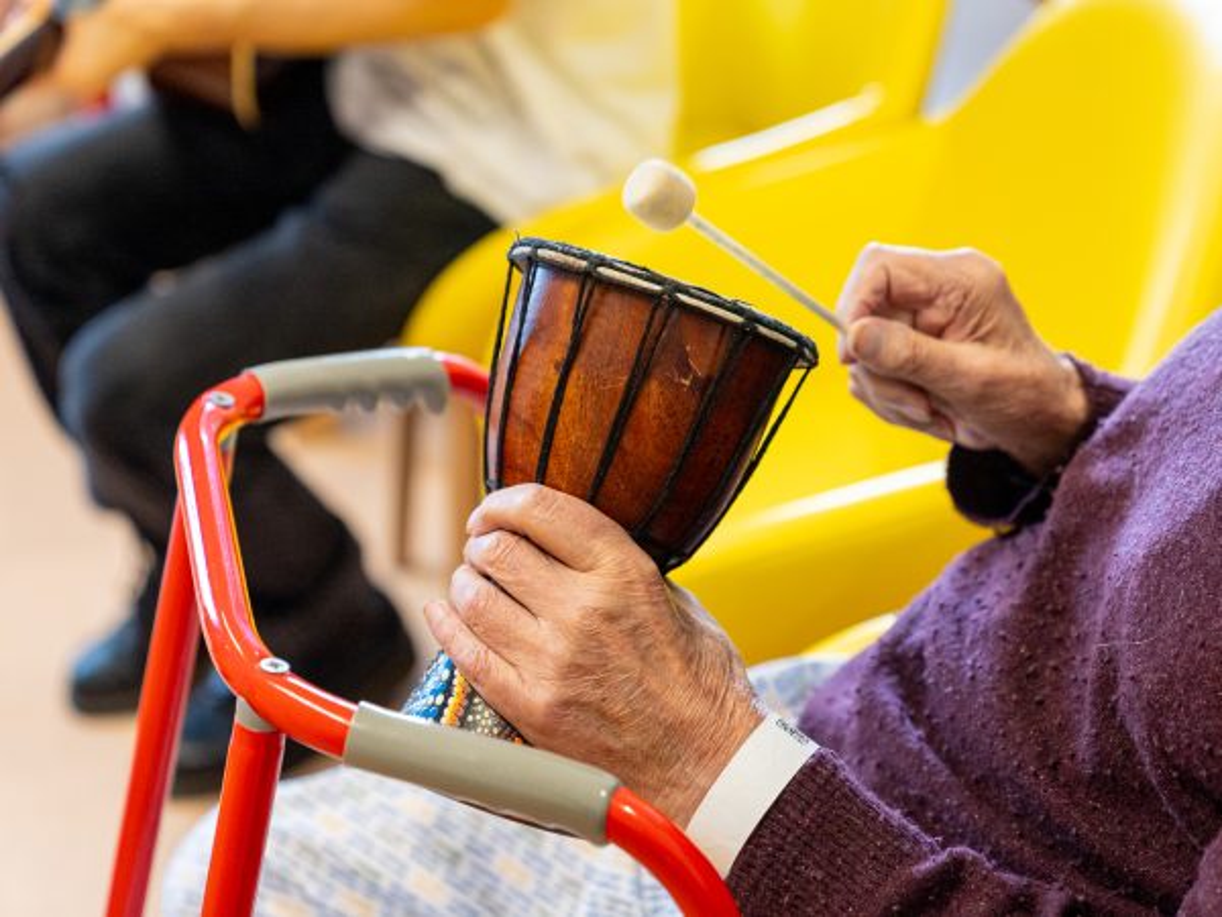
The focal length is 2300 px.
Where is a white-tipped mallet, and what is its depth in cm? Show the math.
Location: (679, 206)
Edge pixels: (632, 174), (844, 329)
Size in pixels = sqrt((844 - 632)^2 + (329 - 174)^2) = 263 px
Real size: about 12.8 cm
Distance from the camera = focal length * real size / size in pixels = 2300 * 12.8 / 263 = 111.9 cm
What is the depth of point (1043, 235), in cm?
167.4
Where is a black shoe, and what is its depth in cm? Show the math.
Location: (326, 669)
Edge pixels: (178, 759), (408, 638)
Size in pixels = sqrt((408 - 178)^2 + (759 - 638)^2) = 260 px
Real size: about 24.1 cm
Distance from the camera = focal length * real size / size in pixels = 2300 * 24.1 / 260 = 213.2 cm
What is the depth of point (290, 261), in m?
2.010
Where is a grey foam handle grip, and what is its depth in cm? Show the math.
Location: (483, 771)
Edge pixels: (349, 730), (605, 807)
Size in pixels = sqrt((605 - 349)^2 + (807 - 730)^2) = 267 px
Real size: about 11.3 cm
Distance from the camera = focal length * real size / size in pixels = 2300 * 11.3 / 267 = 97.3 cm
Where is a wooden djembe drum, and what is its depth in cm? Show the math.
Location: (626, 410)
Edge pixels: (434, 720), (699, 288)
Size in pixels = sqrt((699 - 434)^2 + (720 - 288)^2) = 507 px
Real size: about 23.4 cm
Distance from the camera = focal length * real size / size in pixels = 2300 * 23.4 / 507 = 106.2 cm
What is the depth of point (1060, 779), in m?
1.140
